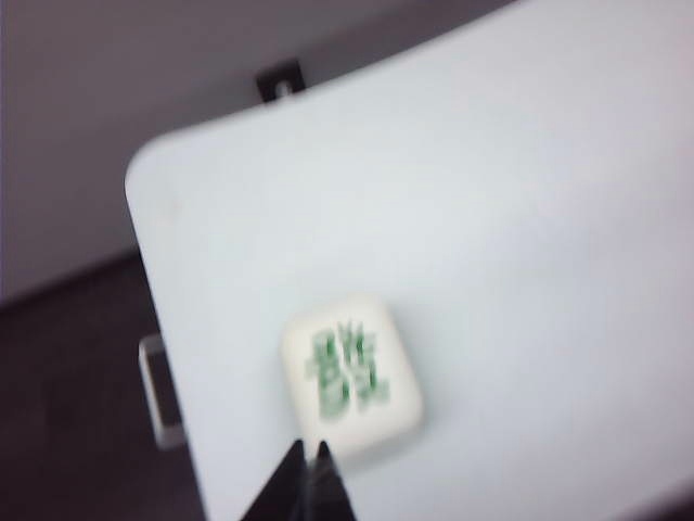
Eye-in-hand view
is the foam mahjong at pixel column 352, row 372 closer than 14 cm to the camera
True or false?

false

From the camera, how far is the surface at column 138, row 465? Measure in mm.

~1064 mm

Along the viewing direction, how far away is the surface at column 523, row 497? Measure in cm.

~34.4 cm

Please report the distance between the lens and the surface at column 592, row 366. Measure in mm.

~376 mm

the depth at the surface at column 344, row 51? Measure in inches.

~36.4 in

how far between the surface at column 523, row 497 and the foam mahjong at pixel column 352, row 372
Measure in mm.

~148 mm

